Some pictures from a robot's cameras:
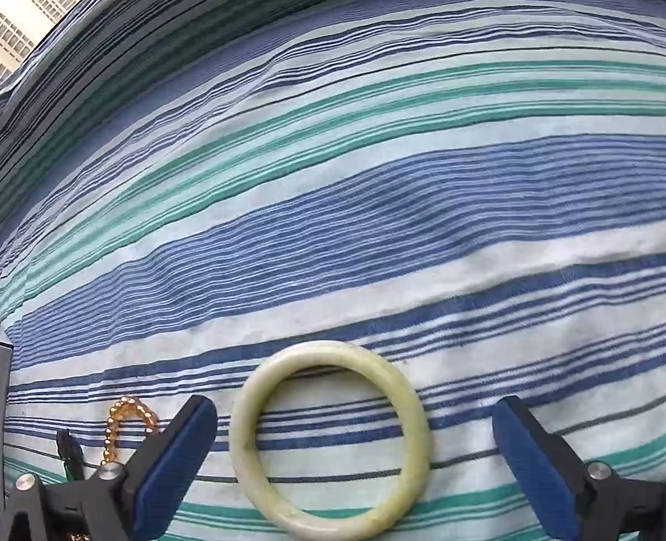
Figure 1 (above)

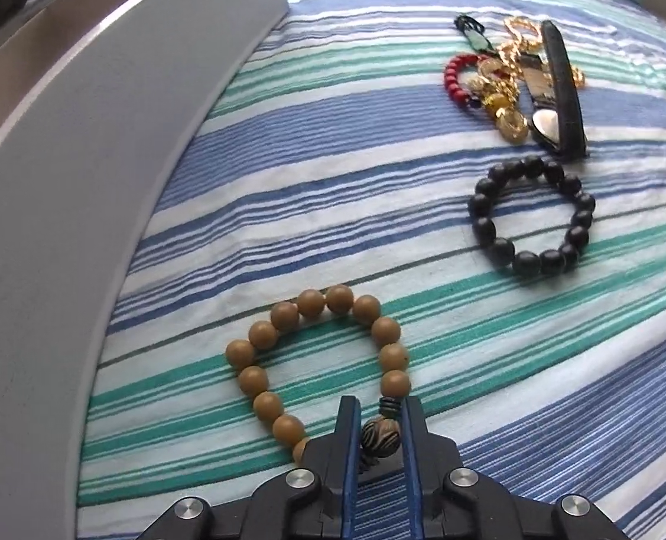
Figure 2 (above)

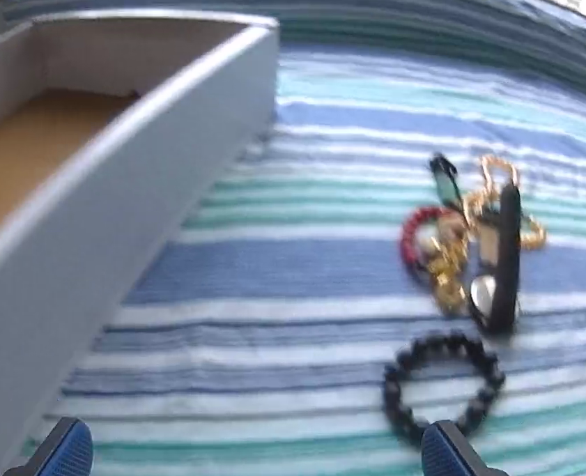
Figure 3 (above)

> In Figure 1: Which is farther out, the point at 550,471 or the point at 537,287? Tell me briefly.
That's the point at 537,287.
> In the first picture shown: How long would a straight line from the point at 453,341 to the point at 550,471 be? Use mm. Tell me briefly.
roughly 60 millimetres
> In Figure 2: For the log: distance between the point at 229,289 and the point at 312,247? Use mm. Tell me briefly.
About 40 millimetres apart.
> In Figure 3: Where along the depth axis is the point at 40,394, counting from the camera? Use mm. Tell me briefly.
I'd estimate 175 millimetres.
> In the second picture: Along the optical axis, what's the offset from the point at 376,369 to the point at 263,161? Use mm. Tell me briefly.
Close to 52 millimetres.
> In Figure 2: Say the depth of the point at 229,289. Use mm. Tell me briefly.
I'd estimate 152 millimetres.
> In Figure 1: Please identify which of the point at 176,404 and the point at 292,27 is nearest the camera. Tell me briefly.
Closer: the point at 176,404
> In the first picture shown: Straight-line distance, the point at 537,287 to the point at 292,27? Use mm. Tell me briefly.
Just about 268 millimetres.
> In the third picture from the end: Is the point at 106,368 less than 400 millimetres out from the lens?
yes
